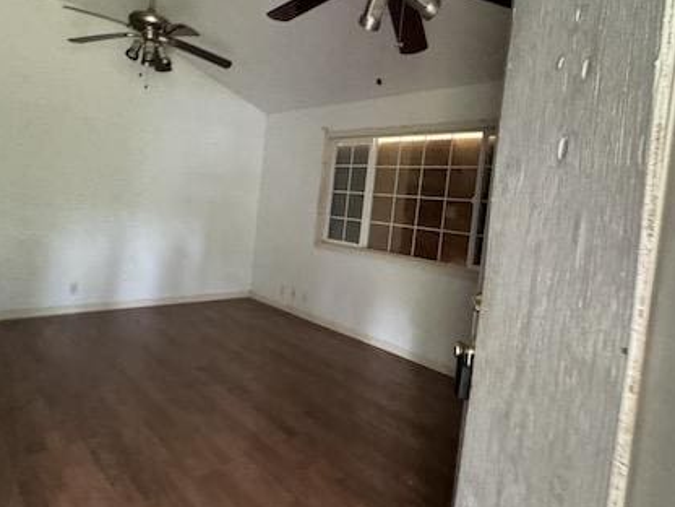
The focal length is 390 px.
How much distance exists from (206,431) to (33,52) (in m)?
3.49

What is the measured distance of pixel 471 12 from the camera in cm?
234

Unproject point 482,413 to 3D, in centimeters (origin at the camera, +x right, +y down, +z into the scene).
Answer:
(27, 29, 75)

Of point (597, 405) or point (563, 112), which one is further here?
point (563, 112)

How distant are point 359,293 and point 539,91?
3484mm

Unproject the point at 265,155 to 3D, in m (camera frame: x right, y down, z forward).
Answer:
(-0.93, -1.30, 5.07)

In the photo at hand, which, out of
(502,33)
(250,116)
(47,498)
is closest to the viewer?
(47,498)

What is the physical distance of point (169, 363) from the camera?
10.1 feet

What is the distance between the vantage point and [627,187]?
385 mm

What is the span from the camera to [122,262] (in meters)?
4.25

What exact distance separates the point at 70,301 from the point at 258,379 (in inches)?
91.1

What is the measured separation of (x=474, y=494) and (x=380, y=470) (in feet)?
4.83

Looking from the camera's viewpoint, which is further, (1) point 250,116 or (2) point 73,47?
(1) point 250,116

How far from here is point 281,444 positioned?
2.19 meters

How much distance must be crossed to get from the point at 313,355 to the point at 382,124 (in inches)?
89.8

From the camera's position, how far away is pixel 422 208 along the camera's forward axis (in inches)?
144

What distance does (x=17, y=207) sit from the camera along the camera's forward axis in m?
3.50

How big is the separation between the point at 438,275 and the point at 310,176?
6.40 feet

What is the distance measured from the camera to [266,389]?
2.83 m

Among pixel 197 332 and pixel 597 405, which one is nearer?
pixel 597 405

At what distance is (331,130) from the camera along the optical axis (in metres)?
4.24

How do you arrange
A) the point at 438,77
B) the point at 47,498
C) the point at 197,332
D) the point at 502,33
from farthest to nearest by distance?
the point at 197,332 > the point at 438,77 > the point at 502,33 > the point at 47,498

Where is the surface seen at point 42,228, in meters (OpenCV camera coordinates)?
(-2.70, -0.25, 3.69)
